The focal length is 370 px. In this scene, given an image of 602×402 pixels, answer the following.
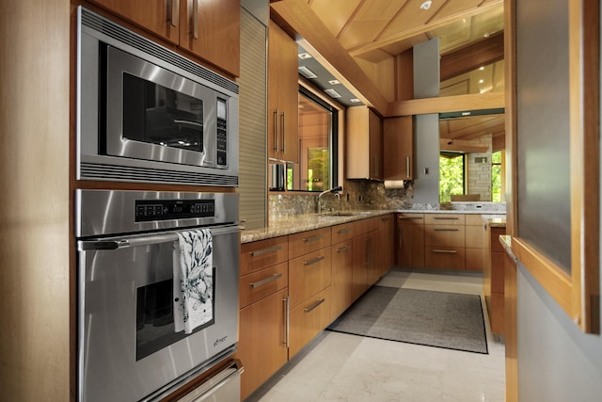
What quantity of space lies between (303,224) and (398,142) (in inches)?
145

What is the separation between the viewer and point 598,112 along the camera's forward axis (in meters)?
0.47

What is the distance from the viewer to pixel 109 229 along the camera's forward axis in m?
1.08

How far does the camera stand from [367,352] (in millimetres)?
2613

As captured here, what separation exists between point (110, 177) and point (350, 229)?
8.40ft

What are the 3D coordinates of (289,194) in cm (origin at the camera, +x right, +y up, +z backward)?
(-11, 6, -362)

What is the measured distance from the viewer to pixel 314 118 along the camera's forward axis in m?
4.43

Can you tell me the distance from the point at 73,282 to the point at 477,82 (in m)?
6.50

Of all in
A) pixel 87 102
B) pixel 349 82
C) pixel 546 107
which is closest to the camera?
pixel 546 107

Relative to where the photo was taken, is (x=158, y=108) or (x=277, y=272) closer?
(x=158, y=108)

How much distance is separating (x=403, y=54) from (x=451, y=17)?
54.9 inches

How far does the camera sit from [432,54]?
18.6ft

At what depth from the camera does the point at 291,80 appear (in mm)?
2760

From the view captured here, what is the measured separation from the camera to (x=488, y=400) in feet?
6.51

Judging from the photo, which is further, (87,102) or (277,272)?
(277,272)

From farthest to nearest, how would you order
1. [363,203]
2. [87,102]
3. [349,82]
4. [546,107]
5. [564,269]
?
1. [363,203]
2. [349,82]
3. [87,102]
4. [546,107]
5. [564,269]

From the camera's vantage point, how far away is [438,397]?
2012 mm

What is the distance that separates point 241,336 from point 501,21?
5.82 meters

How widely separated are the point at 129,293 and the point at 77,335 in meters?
0.17

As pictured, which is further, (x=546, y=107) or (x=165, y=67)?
(x=165, y=67)

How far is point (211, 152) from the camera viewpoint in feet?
4.94

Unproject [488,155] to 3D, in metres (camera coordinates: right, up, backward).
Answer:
(3.06, 0.74, -6.06)

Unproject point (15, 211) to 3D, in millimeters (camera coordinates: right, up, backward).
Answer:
(-836, -30, -1088)
